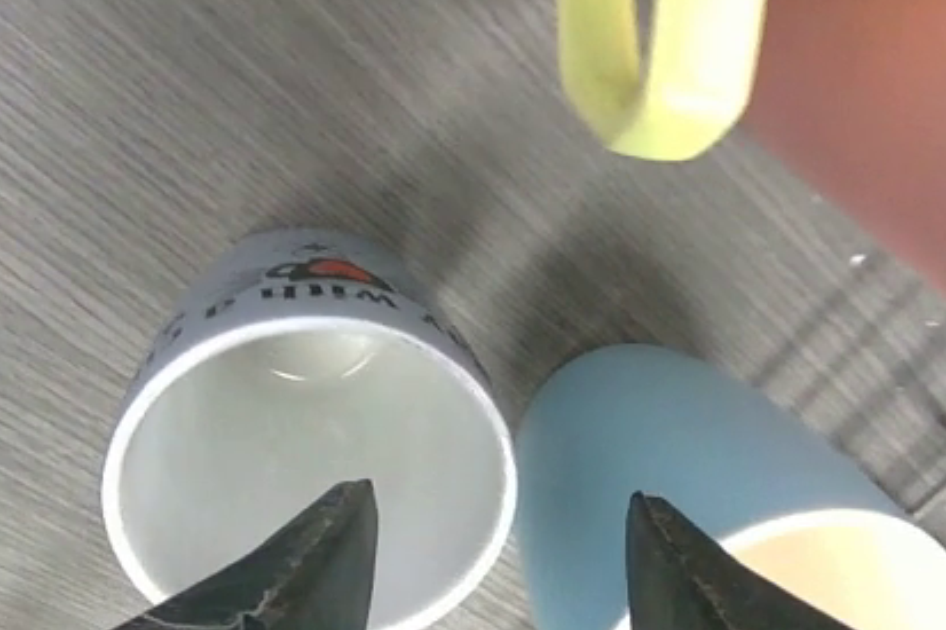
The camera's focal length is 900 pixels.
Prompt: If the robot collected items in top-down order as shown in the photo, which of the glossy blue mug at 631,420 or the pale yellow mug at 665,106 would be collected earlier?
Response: the pale yellow mug

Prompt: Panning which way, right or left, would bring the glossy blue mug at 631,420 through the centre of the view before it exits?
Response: right

